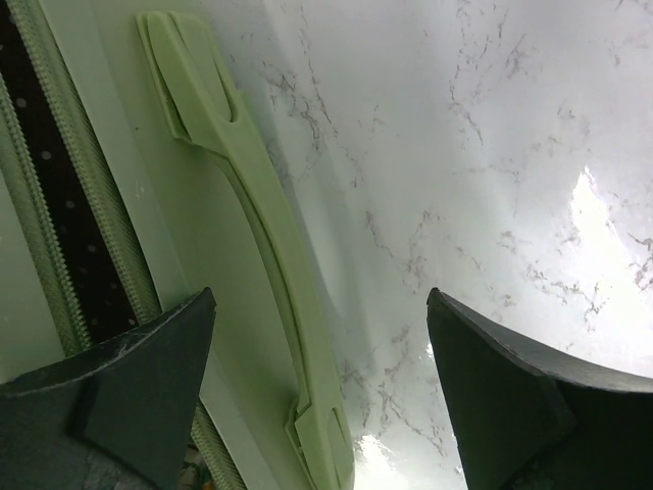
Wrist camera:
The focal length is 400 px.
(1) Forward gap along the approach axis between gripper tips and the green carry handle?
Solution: 4 centimetres
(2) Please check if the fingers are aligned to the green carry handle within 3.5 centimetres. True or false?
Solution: false
